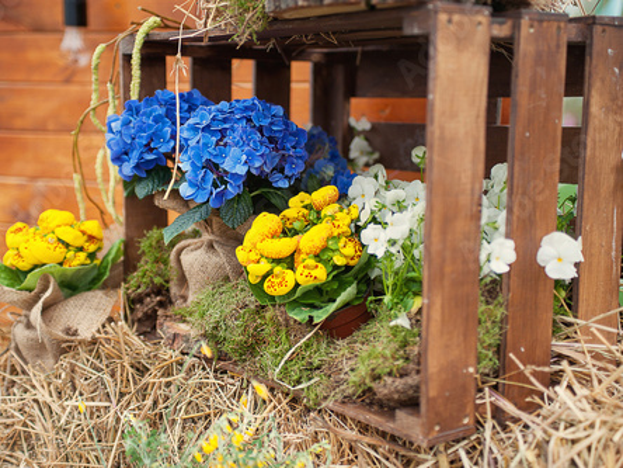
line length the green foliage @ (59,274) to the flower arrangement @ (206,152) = 0.33 meters
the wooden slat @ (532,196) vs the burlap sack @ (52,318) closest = the wooden slat
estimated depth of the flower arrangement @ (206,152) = 1.42 meters
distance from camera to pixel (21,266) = 1.59 meters
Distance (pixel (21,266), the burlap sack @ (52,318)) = 0.09 meters
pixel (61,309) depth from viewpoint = 1.59 meters
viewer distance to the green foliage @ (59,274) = 1.59 meters
